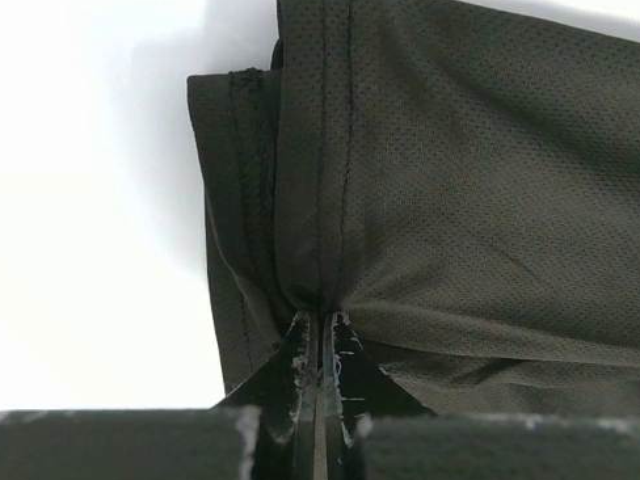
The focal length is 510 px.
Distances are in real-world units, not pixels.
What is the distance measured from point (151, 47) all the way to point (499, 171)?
3.42 inches

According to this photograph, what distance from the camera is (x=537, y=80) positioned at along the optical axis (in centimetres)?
11.0

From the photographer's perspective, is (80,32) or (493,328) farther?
(493,328)

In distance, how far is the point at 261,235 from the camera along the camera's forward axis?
0.128 m

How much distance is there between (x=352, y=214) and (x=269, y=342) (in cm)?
4.8

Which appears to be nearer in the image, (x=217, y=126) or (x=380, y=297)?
(x=217, y=126)

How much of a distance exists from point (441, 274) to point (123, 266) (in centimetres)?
9.2

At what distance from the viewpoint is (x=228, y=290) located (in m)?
0.141

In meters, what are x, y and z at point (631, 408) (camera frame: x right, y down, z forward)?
(0.111, 0.060, 0.170)

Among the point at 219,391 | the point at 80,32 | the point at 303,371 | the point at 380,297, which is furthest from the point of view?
the point at 219,391

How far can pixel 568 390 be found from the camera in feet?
0.538

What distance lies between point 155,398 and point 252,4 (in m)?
0.135

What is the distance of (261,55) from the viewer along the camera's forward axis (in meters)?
0.115

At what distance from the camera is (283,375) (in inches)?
3.57

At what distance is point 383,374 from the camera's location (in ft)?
0.304

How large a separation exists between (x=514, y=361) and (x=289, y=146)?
0.099m

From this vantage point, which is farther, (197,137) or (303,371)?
(197,137)

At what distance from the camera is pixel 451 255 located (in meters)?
0.132

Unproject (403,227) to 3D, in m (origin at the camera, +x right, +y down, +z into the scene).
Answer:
(0.021, -0.003, 0.128)

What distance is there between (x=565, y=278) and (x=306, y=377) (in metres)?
0.085

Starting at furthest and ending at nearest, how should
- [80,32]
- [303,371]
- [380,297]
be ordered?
[380,297], [80,32], [303,371]

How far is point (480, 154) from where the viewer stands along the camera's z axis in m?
0.118

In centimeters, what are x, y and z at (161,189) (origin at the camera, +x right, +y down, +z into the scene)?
(-4.2, -1.4, 13.4)
